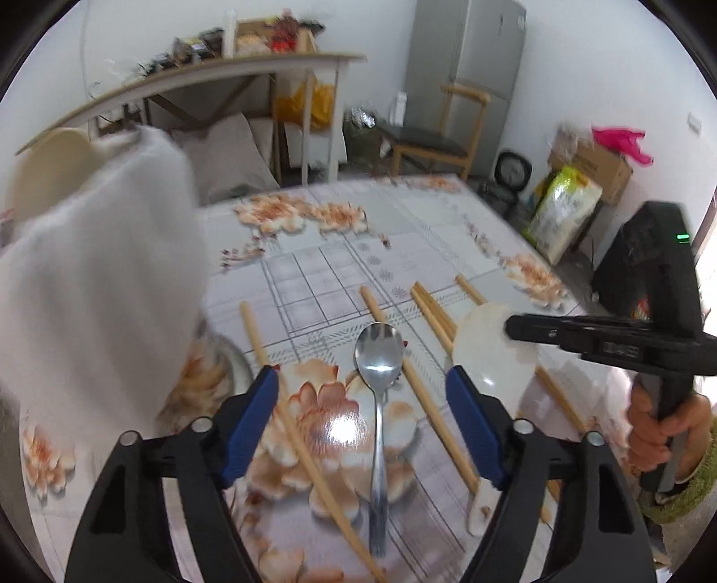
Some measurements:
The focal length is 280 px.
Which is the more faraway one, point column 451, row 515 or the white spoon at column 485, row 354?

white spoon at column 485, row 354

I need to know which of point column 157, row 360 and the metal spoon at column 378, row 359 is farther from the camera.

metal spoon at column 378, row 359

Estimate the distance from the camera to point column 333, row 519. Use meters. Number only.

0.124

